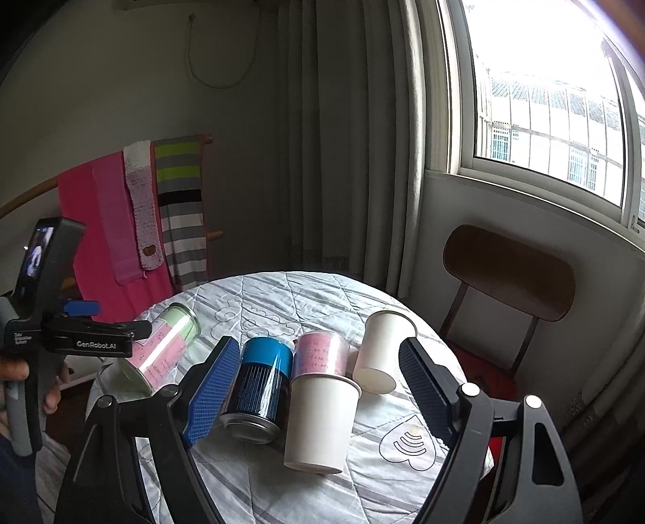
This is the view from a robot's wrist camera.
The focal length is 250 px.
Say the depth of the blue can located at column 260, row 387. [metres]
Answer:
The camera is 0.219 metres from the blue can located at column 260, row 387.
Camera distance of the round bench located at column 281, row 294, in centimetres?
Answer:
46.9 centimetres from the camera.
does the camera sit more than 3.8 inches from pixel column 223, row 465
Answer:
yep
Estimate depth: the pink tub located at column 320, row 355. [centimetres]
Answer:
Looks like 26.1 centimetres.
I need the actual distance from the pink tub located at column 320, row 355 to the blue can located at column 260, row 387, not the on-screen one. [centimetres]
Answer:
roughly 7.5 centimetres
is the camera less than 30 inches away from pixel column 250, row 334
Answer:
yep
